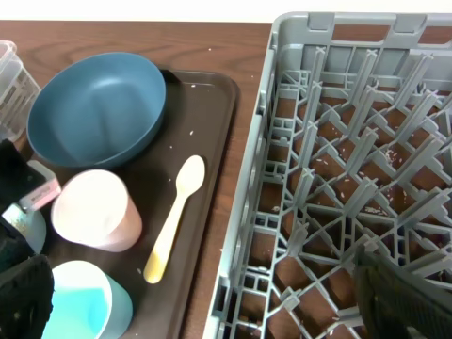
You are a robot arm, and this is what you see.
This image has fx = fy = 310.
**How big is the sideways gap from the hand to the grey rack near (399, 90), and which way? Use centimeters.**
25 right

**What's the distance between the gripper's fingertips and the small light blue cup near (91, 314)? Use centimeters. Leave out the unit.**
29

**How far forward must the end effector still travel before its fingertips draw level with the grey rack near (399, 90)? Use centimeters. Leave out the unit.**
32

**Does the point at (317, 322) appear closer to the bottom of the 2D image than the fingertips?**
yes

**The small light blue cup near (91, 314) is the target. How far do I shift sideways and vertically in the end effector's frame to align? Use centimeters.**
11 left, then 21 down

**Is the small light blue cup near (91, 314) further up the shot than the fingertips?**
no

